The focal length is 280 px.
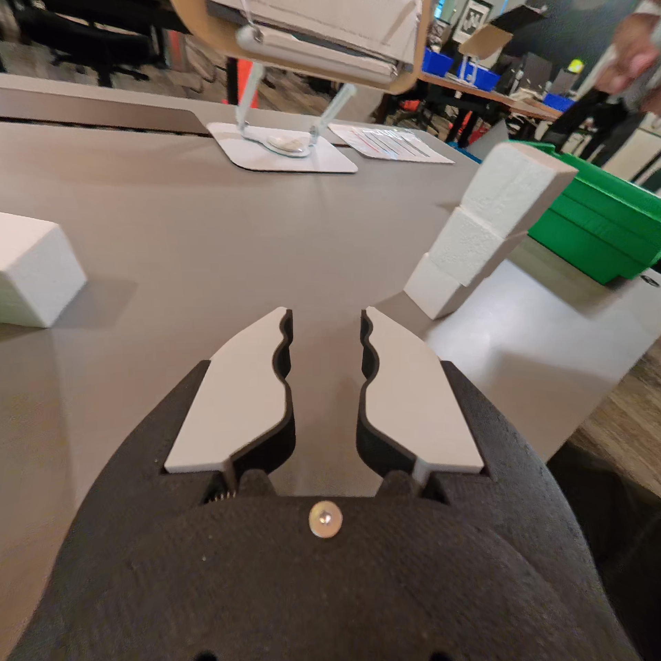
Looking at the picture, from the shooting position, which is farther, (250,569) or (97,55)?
(97,55)

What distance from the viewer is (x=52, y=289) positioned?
181 mm

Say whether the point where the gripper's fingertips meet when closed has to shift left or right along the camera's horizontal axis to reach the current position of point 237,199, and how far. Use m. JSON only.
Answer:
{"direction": "left", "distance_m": 0.114}

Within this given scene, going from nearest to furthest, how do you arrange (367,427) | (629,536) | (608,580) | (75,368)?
(367,427) < (75,368) < (608,580) < (629,536)

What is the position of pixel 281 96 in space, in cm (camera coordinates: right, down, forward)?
(-60.4, -285.7, 339.2)

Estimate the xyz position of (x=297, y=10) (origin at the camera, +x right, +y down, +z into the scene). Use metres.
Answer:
(-0.036, -0.349, 0.303)

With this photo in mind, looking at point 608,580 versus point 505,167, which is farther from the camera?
point 608,580

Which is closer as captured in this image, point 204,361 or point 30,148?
point 204,361

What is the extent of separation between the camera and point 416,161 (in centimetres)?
62.5

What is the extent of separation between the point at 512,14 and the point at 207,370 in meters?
2.932

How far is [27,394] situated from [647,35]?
19.36 inches

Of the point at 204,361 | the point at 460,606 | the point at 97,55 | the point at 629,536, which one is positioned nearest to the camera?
the point at 460,606

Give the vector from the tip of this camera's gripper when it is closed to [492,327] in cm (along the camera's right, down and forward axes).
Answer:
(17.9, 0.6, 16.0)

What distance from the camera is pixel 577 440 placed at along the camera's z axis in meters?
1.154

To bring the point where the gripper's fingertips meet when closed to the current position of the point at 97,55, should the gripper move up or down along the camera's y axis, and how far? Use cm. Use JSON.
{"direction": "up", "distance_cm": 134.7}

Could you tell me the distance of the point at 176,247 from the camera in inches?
10.35

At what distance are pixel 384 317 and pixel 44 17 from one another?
2.209 m

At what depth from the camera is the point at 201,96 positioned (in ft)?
8.879

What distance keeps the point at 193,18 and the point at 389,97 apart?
2.578 metres

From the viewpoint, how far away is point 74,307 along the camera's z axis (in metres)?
0.198

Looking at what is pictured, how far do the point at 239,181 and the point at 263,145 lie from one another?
0.459 feet

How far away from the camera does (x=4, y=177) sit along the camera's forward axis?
265 mm

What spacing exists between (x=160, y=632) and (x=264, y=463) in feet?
0.111

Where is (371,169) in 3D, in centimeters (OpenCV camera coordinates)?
(7.8, -30.6, 52.8)

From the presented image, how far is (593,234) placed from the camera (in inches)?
16.96

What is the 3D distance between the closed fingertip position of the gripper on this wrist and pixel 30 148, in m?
0.410

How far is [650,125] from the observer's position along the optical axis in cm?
427.9
